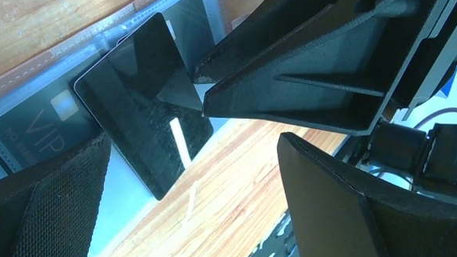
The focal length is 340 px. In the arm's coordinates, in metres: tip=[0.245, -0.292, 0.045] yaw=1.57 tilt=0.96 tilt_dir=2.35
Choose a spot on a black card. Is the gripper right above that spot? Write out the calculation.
Black card: pixel (134, 90)
Spot straight below the gripper: (147, 118)
Offset right in the image ≈ -0.008 m
Offset up in the image ≈ 0.015 m
Image right, in the arm's axes = (cos(yaw), sin(yaw)) = (cos(1.57), sin(1.57)) = (0.001, 1.000)
Image up, in the arm's axes = (-sin(yaw), cos(yaw)) = (-1.000, 0.001)
Move = offset right * image right + offset up * image up = -0.008 * (0.001, 1.000) + 0.015 * (-1.000, 0.001) = (-0.015, -0.008) m
Target = tip + move = (0.245, -0.292) + (-0.015, -0.008) = (0.230, -0.300) m
Distance to move = sqrt((-0.015)^2 + (-0.008)^2) = 0.017 m
Lined up (within 0.02 m)? 0.017 < 0.02, so yes
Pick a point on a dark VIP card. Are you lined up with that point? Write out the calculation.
Dark VIP card: pixel (46, 126)
Spot straight below the gripper: (147, 118)
Offset right in the image ≈ -0.049 m
Offset up in the image ≈ 0.007 m, after correcting for the viewing angle (in raw pixels, the point is below the landing spot)
Image right, in the arm's axes = (cos(yaw), sin(yaw)) = (cos(1.57), sin(1.57)) = (0.001, 1.000)
Image up, in the arm's axes = (-sin(yaw), cos(yaw)) = (-1.000, 0.001)
Move = offset right * image right + offset up * image up = -0.049 * (0.001, 1.000) + 0.007 * (-1.000, 0.001) = (-0.007, -0.049) m
Target = tip + move = (0.245, -0.292) + (-0.007, -0.049) = (0.238, -0.341) m
Distance to move = sqrt((-0.007)^2 + (-0.049)^2) = 0.049 m
Lined up (within 0.02 m)? 0.049 >= 0.02, so no
